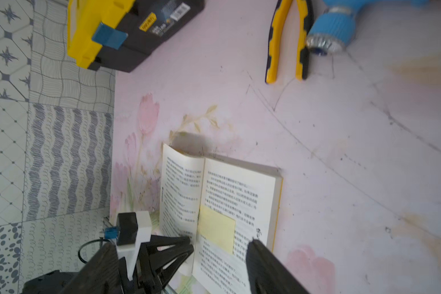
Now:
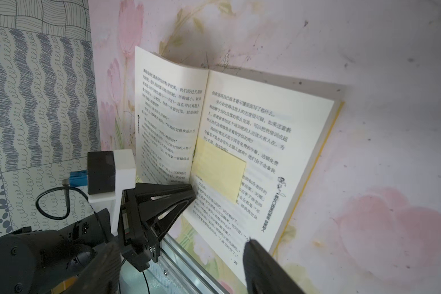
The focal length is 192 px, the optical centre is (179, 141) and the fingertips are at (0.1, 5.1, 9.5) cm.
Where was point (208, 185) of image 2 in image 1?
[210, 242]
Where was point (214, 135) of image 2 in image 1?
[211, 202]
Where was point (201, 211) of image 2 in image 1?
[207, 267]
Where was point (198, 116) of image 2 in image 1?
[200, 188]
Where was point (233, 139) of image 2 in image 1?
[225, 203]
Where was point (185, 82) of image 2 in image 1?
[189, 166]
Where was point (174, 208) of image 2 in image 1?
[176, 259]
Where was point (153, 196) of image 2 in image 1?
[159, 246]
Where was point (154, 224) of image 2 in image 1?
[160, 273]
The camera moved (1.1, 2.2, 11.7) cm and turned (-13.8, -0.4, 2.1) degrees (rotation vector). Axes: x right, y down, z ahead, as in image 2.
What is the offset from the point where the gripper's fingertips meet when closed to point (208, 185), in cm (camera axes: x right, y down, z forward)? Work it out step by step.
In image 1: (210, 242)
Lens distortion: small
Corrected for the turn = (210, 242) rotated by (13.8, 0.4, -2.1) degrees = (211, 188)
Parallax in x = 211 − 208 = 3 px, too small to triangulate
Depth by eye ≈ 26.2 cm
Right of the camera ≈ 3.9 cm
Down from the camera ≈ 5.6 cm
From the fingertips = (right, down, depth) − fingertips = (3.9, 5.6, 26.2) − (0.1, 5.1, 9.5) = (3.8, 0.5, 16.7) cm
Between the fingers? no
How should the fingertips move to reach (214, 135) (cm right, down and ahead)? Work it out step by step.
In image 1: (211, 202)
Lens distortion: small, but non-square pixels can throw off triangulation
Depth by eye ≈ 24.0 cm
Right of the camera = (x − centre x) × depth ÷ focal length = (214 − 179) × 24.0 ÷ 192 = 4.4 cm
Down from the camera = (y − centre y) × depth ÷ focal length = (135 − 141) × 24.0 ÷ 192 = -0.8 cm
From the fingertips = (right, down, depth) − fingertips = (4.4, -0.8, 24.0) − (0.1, 5.1, 9.5) = (4.3, -5.9, 14.5) cm
Between the fingers? no
